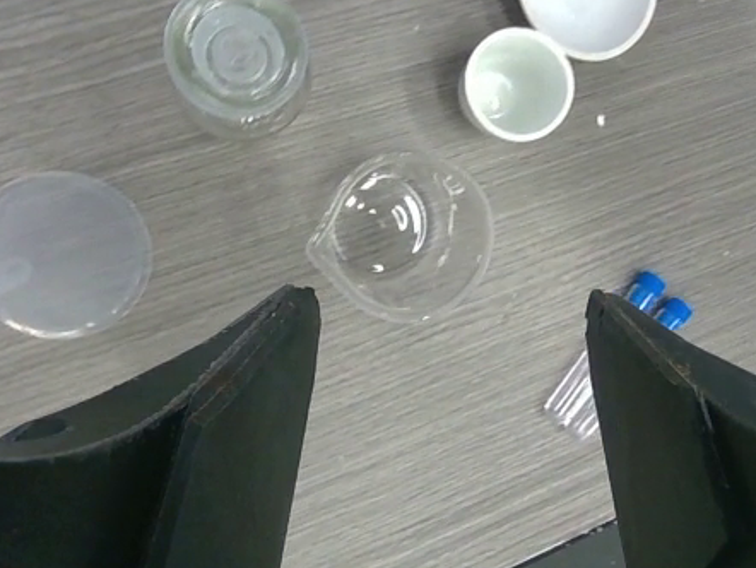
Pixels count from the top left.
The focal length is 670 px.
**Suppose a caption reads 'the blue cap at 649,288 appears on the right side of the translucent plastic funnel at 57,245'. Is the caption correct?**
Yes.

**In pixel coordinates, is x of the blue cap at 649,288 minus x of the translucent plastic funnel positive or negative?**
Positive.

